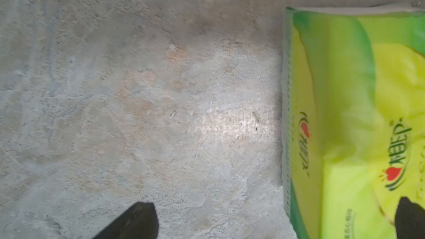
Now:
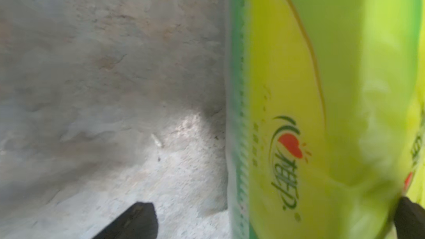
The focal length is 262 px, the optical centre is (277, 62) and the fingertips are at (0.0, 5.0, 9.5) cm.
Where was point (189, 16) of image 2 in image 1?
[272, 39]
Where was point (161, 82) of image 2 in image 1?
[257, 80]
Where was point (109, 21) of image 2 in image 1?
[230, 45]
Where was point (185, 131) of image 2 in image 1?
[271, 112]
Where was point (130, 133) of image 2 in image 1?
[240, 110]
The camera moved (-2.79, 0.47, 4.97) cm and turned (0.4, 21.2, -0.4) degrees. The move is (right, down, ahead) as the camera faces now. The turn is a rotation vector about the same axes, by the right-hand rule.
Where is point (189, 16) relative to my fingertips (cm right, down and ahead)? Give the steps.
Same point in image 1: (272, 39)
Lens distortion: small, but non-square pixels can throw off triangulation
Estimated depth ≈ 10.6 cm
Right of the camera ≈ -3.6 cm
Down from the camera ≈ -1.7 cm
From the fingertips = (right, down, depth) - fingertips = (-3.6, -1.7, 10.6) - (0.0, 5.0, 9.5) = (-3.6, -6.7, 1.1) cm
Between the fingers? no
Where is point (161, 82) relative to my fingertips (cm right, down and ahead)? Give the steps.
Same point in image 1: (257, 80)
Lens distortion: small
Corrected for the turn = (257, 80) rotated by (-0.4, -21.2, 0.4) degrees = (151, 83)
Disparity in x = 151 - 161 = -10 px
Pixels from centre = 151 - 277 = -126 px
Depth = (focal length × move right - pixels from centre × move ahead) / disparity = (262 × (-2.79) - (-126) × 4.97) / (-10) = (-730.98 - (-626.22)) / (-10) = -104.76 / (-10) = 10.5 cm
Right of the camera = (x - centre x) × depth / focal length = (161 - 277) × 10.5 / 262 = -4.6 cm
Down from the camera = (y - centre y) × depth / focal length = (82 - 62) × 10.5 / 262 = 0.8 cm
From the fingertips = (right, down, depth) - fingertips = (-4.6, 0.8, 10.5) - (0.0, 5.0, 9.5) = (-4.6, -4.2, 1.0) cm
Between the fingers? no
